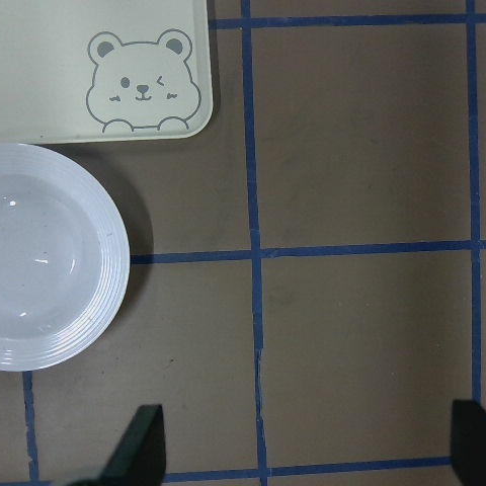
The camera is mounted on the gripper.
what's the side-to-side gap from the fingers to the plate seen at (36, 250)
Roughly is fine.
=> Around 25 cm left.
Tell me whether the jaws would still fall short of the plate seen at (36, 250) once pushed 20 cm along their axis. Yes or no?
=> Yes.
